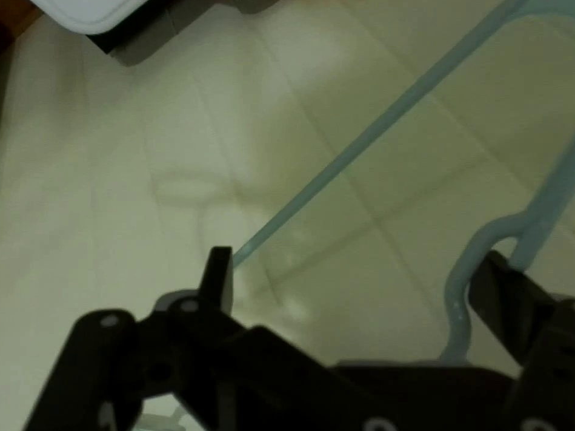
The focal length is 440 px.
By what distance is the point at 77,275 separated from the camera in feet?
1.473

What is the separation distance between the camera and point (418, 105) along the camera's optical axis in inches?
13.05

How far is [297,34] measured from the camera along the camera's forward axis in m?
0.445

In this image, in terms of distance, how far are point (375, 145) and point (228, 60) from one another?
23.4 centimetres

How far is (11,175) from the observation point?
64.6cm

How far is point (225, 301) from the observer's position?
0.136m

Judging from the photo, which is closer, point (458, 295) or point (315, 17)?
point (458, 295)

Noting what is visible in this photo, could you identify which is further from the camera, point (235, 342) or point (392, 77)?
point (392, 77)

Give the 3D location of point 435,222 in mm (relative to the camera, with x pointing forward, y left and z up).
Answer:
(284, -92, -4)

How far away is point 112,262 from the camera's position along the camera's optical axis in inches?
16.90

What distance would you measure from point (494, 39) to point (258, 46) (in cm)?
23.5

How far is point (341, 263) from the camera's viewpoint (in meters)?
0.304

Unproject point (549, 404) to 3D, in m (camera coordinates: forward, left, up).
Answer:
(0.076, -0.044, -0.032)

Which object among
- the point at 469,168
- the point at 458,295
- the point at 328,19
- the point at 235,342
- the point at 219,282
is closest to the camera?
the point at 235,342

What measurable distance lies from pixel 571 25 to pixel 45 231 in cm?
54.4

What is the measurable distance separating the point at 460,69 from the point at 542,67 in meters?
0.051

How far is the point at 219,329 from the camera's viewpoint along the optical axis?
105mm

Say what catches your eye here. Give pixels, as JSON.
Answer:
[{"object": "hanger", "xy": [457, 301]}]
